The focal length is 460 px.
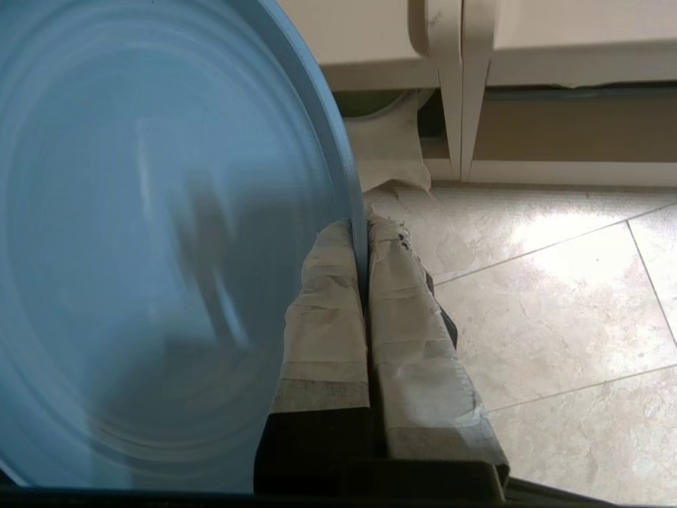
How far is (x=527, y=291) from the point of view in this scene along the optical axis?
105.5cm

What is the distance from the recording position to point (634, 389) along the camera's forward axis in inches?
39.84

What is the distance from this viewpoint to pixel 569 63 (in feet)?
0.670

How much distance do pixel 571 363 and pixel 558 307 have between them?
0.130m

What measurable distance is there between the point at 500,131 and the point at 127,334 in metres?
0.632

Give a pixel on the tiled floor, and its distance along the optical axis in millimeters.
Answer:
(574, 296), 1027 millimeters

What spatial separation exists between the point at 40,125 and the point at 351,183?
12.6 cm

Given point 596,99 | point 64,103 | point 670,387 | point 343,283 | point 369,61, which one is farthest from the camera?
point 670,387

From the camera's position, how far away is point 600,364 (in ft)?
3.365

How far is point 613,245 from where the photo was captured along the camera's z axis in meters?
0.995

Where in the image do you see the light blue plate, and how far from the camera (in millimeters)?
(109, 240), 173 millimeters

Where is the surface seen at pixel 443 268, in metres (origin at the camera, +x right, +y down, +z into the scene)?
(0.253, 0.035, 1.100)

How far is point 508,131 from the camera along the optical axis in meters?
0.675

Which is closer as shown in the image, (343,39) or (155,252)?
(155,252)

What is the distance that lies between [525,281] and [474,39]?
95.3 cm

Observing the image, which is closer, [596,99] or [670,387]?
[596,99]

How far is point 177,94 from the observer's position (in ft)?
0.492

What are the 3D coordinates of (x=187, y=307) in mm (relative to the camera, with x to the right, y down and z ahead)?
(-58, 21, 171)

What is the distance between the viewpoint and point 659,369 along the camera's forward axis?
995 millimetres
